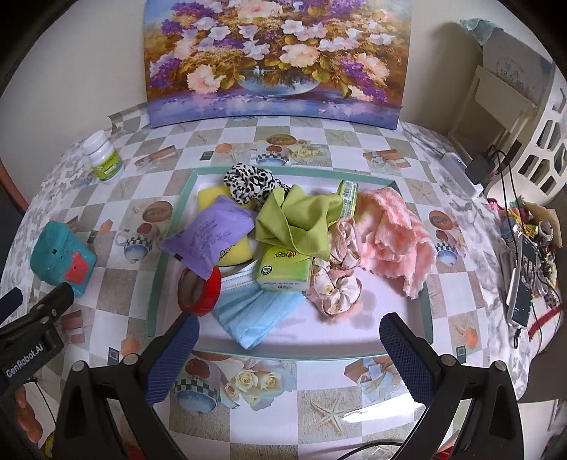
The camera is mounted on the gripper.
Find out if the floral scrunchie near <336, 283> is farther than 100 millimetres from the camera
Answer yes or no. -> yes
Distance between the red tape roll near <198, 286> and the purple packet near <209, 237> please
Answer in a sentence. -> The vector from the red tape roll near <198, 286> to the purple packet near <209, 237> has a length of 50 millimetres.
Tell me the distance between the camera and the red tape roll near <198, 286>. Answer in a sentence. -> The distance between the lens and the red tape roll near <198, 286> is 192 millimetres.
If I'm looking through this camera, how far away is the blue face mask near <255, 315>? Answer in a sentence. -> The distance from the camera to the blue face mask near <255, 315> is 197 millimetres.
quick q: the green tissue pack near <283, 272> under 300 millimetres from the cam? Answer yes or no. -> yes
